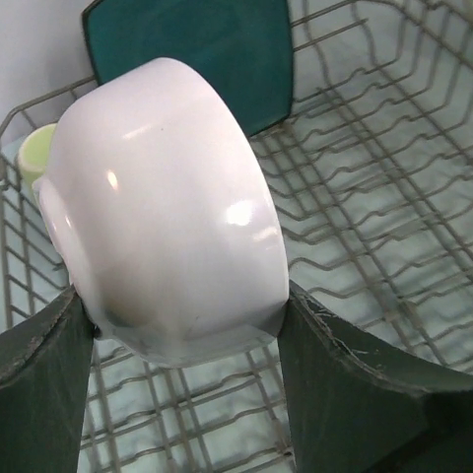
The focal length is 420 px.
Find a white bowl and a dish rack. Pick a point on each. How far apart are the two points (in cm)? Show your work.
White bowl: pixel (156, 204), depth ~ 10.4 cm
Dish rack: pixel (439, 181), depth ~ 39.1 cm
Offset in the image plane ~ 23.9 cm
Depth offset = 39.1 - 10.4 = 28.7 cm
Total distance = sqrt(offset in the image plane**2 + depth offset**2) = sqrt(23.9**2 + 28.7**2) = 37.3 cm
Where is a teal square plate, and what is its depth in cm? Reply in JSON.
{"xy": [225, 36], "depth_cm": 37.2}
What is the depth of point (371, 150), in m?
0.422
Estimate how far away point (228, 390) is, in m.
0.339
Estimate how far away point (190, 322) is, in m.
0.113
